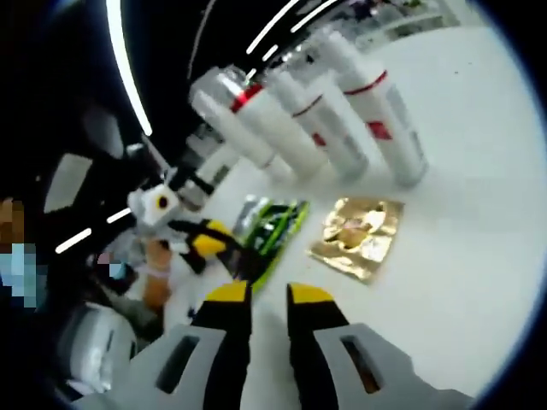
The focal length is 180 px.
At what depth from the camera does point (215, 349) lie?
4.5 cm

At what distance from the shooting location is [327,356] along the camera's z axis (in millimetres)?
44
